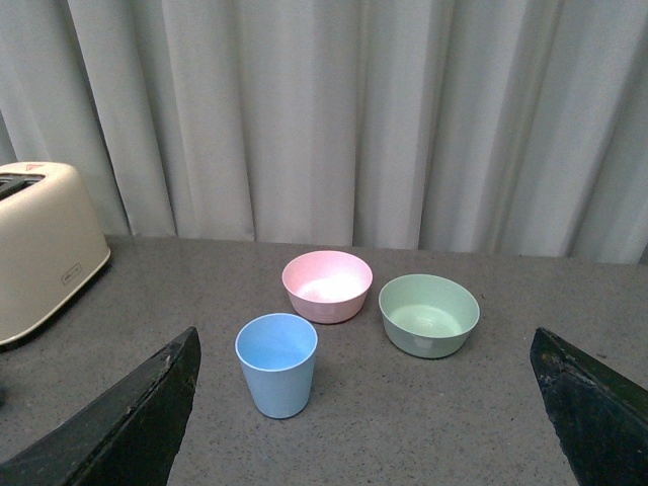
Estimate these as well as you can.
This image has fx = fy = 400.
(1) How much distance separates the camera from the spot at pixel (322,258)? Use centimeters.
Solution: 59.2
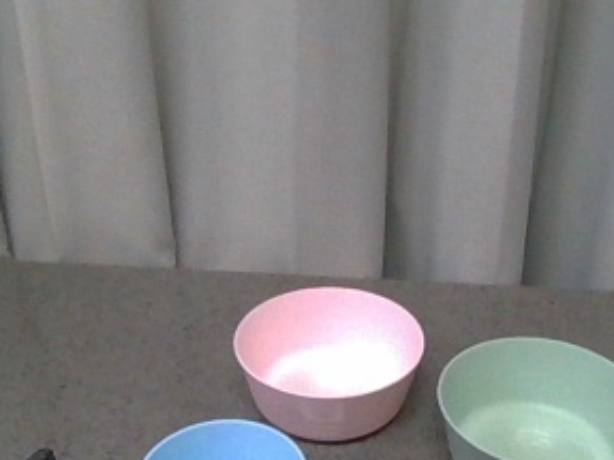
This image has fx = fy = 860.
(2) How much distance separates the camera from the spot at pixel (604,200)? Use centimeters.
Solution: 67.2
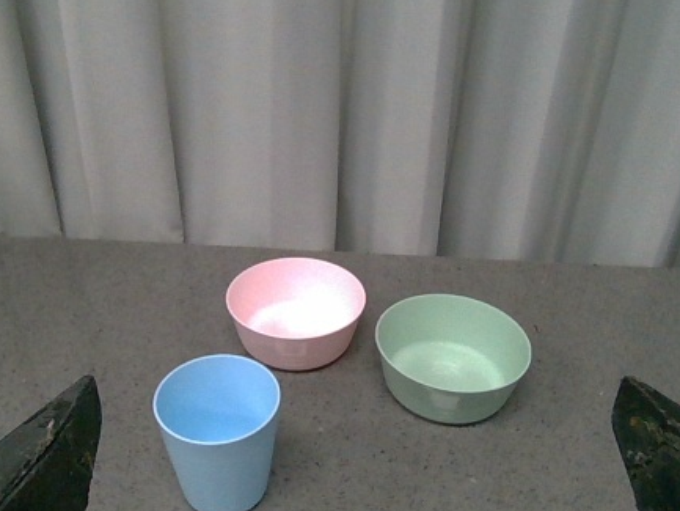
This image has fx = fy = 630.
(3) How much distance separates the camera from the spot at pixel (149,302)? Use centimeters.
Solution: 59.7
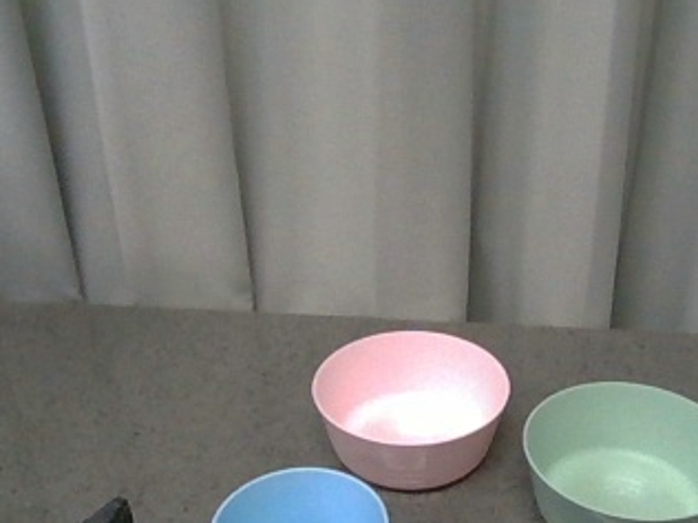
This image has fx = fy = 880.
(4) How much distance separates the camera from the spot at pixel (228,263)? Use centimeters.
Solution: 70.3
